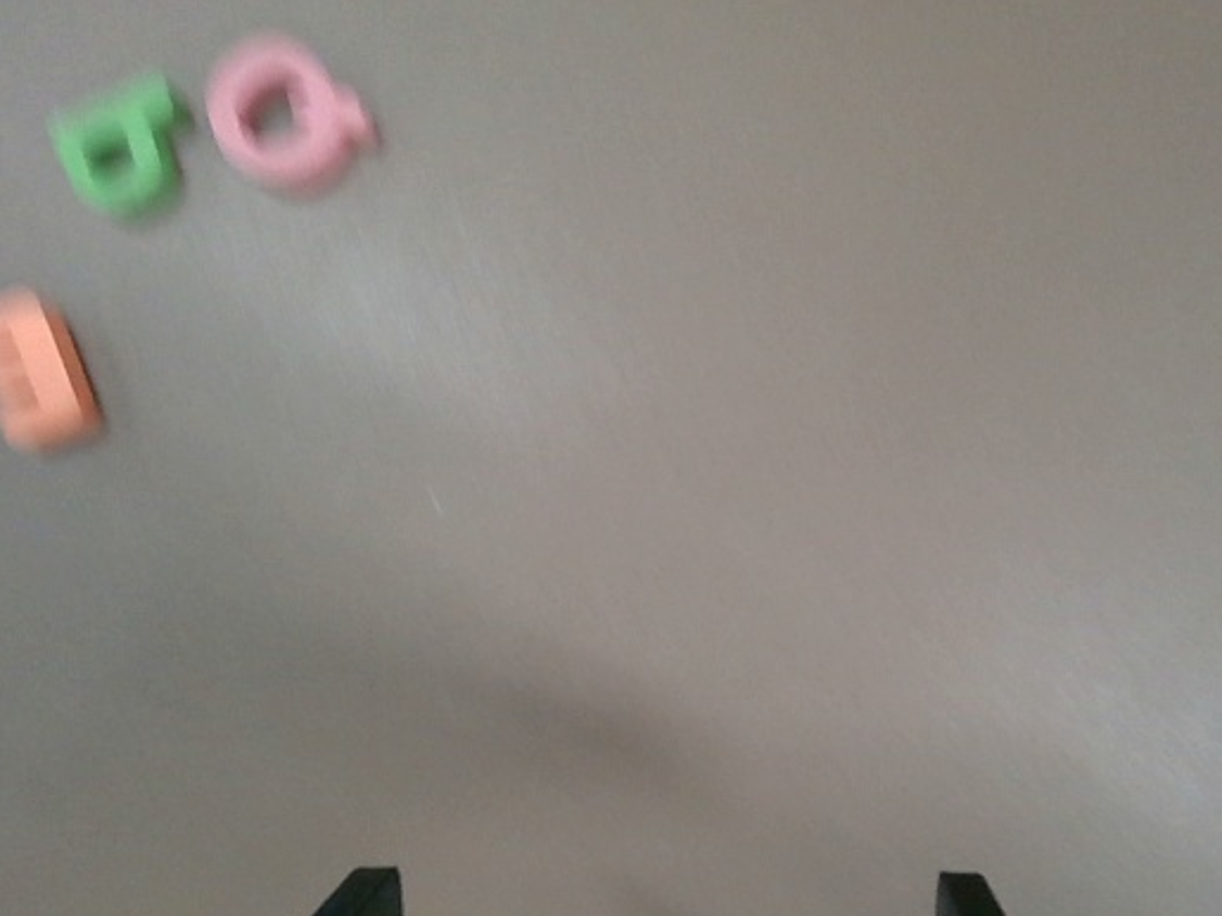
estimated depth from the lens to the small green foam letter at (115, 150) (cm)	23.4
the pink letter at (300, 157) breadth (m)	0.043
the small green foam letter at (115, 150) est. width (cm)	2.8
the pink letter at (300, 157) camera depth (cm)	23.0
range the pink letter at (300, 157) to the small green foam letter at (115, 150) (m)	0.050
